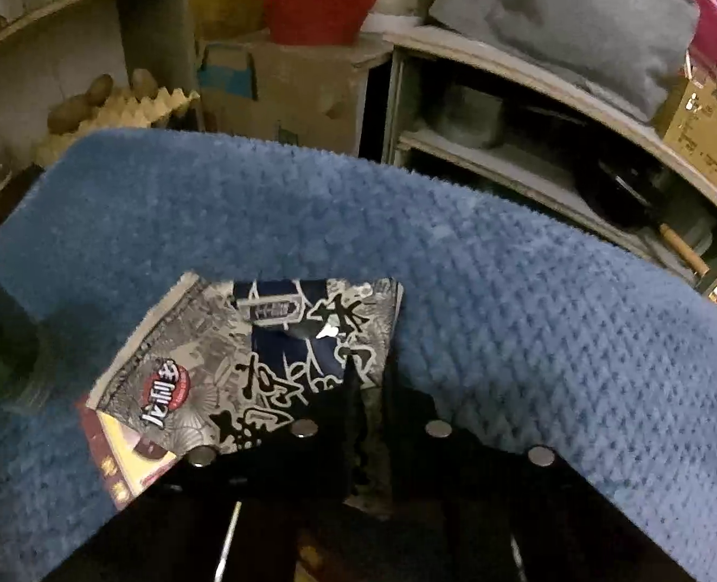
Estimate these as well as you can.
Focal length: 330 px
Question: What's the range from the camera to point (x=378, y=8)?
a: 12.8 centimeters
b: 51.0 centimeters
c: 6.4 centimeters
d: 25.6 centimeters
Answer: b

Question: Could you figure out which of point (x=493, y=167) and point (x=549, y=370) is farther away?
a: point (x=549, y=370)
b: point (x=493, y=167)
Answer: b

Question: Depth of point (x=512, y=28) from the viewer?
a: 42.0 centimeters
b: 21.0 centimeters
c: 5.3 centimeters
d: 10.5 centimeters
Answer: a

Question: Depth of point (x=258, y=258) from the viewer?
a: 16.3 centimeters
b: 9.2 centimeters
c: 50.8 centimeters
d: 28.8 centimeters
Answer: a

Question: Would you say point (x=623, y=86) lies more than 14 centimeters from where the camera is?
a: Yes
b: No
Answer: a

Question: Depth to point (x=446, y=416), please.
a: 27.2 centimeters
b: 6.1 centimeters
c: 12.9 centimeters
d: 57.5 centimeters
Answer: c

